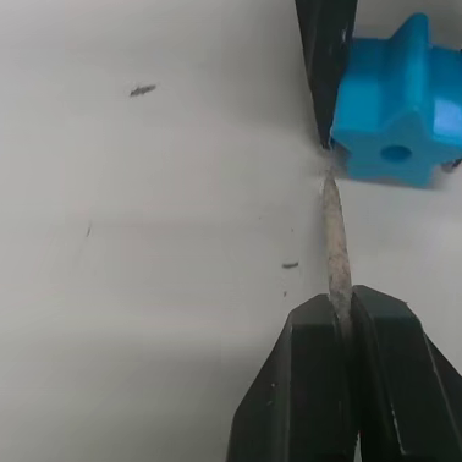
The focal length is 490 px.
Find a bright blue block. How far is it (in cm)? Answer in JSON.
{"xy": [401, 124], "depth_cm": 10.8}
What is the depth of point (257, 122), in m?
0.136
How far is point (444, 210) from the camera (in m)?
0.130
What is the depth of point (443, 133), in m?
0.111
